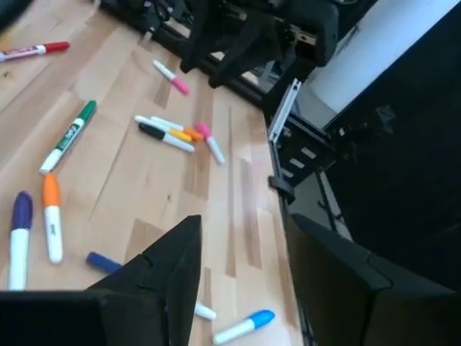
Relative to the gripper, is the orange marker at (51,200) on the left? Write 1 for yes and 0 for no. 1
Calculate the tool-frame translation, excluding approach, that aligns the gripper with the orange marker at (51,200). The in-plane displacement from the gripper axis to the orange marker at (51,200) amounts to 16.2 cm to the left and 6.1 cm down.
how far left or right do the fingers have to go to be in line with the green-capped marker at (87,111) Lining my fingers up with the green-capped marker at (87,111) takes a sideways move of 17.3 cm to the left.
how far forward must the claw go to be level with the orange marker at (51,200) The orange marker at (51,200) lies ahead of the gripper tips, along the gripper axis, by 15.8 cm.
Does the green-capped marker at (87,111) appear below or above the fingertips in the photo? In the photo, the green-capped marker at (87,111) is above the fingertips.
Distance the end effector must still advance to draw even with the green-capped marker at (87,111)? In the gripper's forward direction, the gap from the tips to the green-capped marker at (87,111) measures 28.8 cm.
